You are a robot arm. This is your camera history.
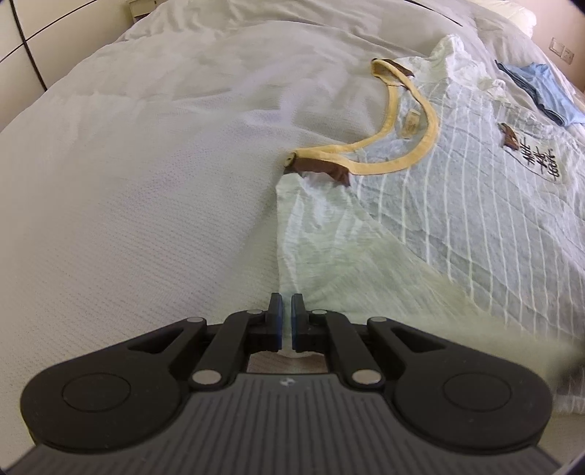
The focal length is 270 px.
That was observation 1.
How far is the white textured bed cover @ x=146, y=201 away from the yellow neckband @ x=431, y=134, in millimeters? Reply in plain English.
The straight-line distance between the white textured bed cover @ x=146, y=201 and the yellow neckband @ x=431, y=134 is 281 mm.
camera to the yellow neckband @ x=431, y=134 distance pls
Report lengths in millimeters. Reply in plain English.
Along the camera's viewing axis, the yellow neckband @ x=431, y=134 is 244 mm out.
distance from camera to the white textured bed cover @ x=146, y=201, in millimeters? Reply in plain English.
Relative to the camera, the white textured bed cover @ x=146, y=201 sits at a depth of 203 mm.
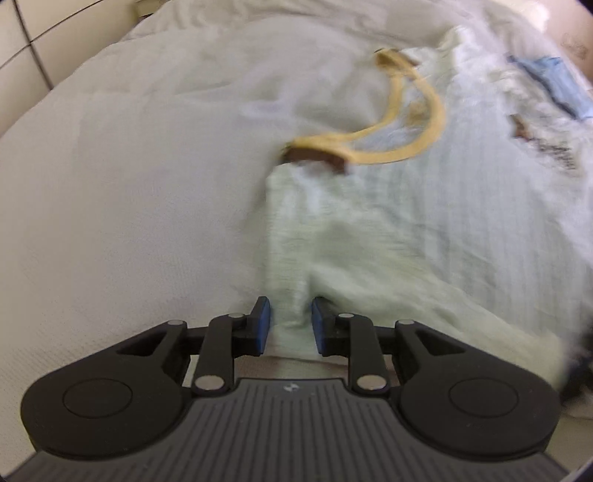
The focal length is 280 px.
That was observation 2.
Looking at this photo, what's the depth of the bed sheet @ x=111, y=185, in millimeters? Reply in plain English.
The range from the camera to the bed sheet @ x=111, y=185 is 207 mm.
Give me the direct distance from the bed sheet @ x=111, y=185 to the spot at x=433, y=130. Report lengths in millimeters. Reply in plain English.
The Euclidean distance from the bed sheet @ x=111, y=185 to the spot at x=433, y=130 measures 306 mm.
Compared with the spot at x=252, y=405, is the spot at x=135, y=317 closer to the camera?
Nope
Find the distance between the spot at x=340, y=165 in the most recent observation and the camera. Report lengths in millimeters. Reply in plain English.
The estimated depth of the spot at x=340, y=165 in the most recent observation from the camera is 205 mm.
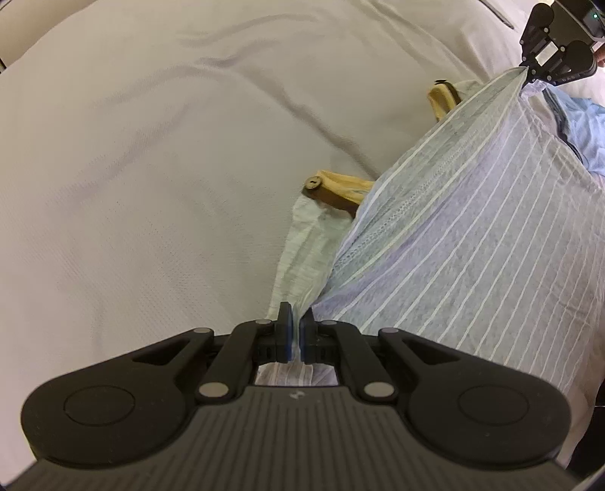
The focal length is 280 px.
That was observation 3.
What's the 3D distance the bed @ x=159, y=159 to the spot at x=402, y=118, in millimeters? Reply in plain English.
The Euclidean distance from the bed @ x=159, y=159 to the spot at x=402, y=118 measures 287 mm.
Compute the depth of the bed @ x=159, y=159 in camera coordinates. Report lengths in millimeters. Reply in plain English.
The camera depth at the bed @ x=159, y=159 is 273 mm.
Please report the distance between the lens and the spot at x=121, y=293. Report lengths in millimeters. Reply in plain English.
The spot at x=121, y=293 is at a depth of 227 mm.
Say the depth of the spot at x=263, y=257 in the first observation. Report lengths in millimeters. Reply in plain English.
The z-distance from the camera to the spot at x=263, y=257 in the first observation is 177 mm.
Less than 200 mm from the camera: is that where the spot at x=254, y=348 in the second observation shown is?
Yep
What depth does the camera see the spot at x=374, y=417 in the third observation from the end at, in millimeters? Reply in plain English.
The spot at x=374, y=417 in the third observation from the end has a depth from the camera of 46 mm.
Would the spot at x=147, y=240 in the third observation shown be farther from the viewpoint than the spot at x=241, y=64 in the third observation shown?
Nope
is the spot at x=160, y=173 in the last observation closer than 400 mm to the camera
Yep
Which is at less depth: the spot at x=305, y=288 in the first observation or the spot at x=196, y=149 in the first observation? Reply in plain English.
Of the spot at x=305, y=288 in the first observation and the spot at x=196, y=149 in the first observation, nearest the camera position is the spot at x=305, y=288 in the first observation.
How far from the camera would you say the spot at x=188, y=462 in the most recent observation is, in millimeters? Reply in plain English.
From the look of it, the spot at x=188, y=462 in the most recent observation is 37 mm from the camera.
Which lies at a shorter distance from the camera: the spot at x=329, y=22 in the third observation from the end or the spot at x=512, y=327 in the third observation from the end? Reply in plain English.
From the camera's viewpoint, the closer of the spot at x=329, y=22 in the third observation from the end and the spot at x=512, y=327 in the third observation from the end is the spot at x=512, y=327 in the third observation from the end.
